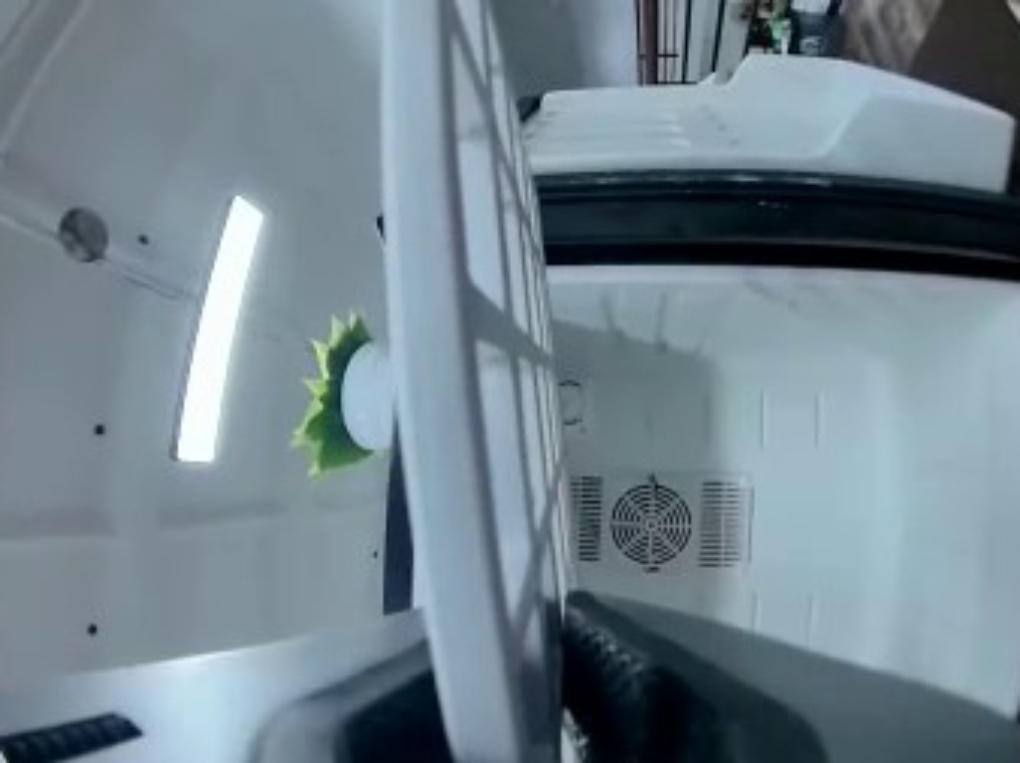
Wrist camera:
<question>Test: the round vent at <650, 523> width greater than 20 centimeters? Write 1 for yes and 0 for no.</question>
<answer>0</answer>
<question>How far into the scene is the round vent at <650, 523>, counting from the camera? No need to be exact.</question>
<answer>That's 0.44 meters.</answer>
